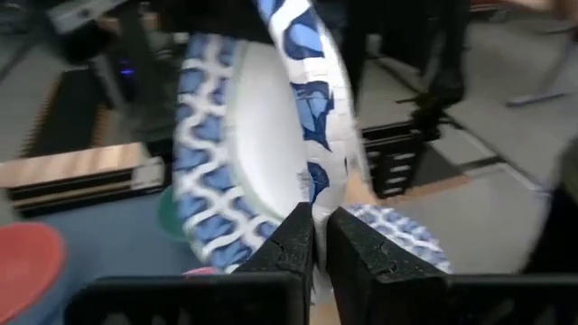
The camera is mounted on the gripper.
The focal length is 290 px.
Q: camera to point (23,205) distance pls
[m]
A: From the viewpoint of this photo, point (23,205) is 0.56 metres away.
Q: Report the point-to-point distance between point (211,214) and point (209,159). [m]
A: Point (211,214) and point (209,159) are 0.04 metres apart.
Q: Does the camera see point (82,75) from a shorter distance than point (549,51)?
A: yep
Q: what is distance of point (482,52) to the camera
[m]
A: From the lens, point (482,52) is about 3.18 metres away.
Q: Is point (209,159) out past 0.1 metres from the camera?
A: yep
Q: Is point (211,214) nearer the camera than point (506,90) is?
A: yep
